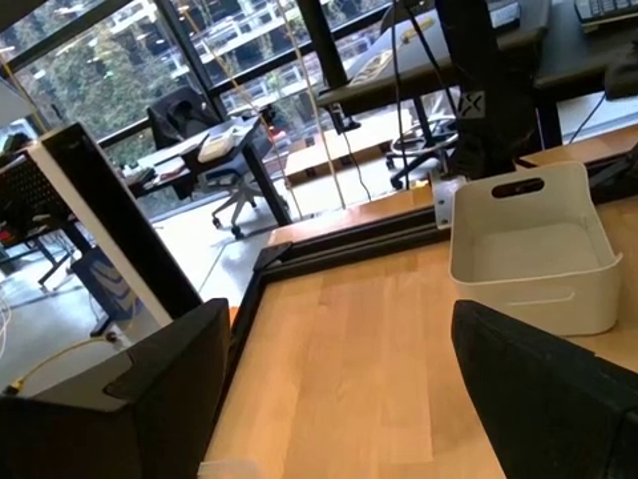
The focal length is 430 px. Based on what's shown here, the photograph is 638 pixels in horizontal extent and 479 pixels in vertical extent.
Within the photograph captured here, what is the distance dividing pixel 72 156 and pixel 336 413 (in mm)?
1043

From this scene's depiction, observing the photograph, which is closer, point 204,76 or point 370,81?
point 370,81

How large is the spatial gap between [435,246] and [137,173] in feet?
6.433

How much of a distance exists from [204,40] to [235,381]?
3.080 meters

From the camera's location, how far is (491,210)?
546 millimetres

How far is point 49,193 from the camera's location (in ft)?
6.515

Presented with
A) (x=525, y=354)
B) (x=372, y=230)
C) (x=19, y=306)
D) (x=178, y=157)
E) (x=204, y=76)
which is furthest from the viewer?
(x=19, y=306)

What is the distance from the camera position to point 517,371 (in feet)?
0.262

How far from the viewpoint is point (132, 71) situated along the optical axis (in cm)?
324.4

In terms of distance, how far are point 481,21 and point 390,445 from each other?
441 mm

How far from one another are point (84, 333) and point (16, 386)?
486mm

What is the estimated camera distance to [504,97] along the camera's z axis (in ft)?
1.663

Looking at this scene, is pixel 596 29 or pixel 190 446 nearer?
pixel 190 446

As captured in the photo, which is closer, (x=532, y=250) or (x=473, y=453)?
(x=473, y=453)

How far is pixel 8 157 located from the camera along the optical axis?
193.2cm

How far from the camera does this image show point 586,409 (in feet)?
0.211

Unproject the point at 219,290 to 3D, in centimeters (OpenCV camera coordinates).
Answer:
(-59.3, 30.5, 253.1)

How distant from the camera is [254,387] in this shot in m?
0.503

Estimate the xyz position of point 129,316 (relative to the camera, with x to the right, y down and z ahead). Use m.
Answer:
(-1.210, 0.488, 2.659)

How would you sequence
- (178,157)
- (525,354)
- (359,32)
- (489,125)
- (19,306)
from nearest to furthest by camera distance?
(525,354) → (489,125) → (178,157) → (359,32) → (19,306)

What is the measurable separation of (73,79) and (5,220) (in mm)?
1673

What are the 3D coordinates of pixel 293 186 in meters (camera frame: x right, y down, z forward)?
(-0.186, -0.366, 3.015)

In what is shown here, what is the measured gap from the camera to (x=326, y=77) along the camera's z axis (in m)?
0.957
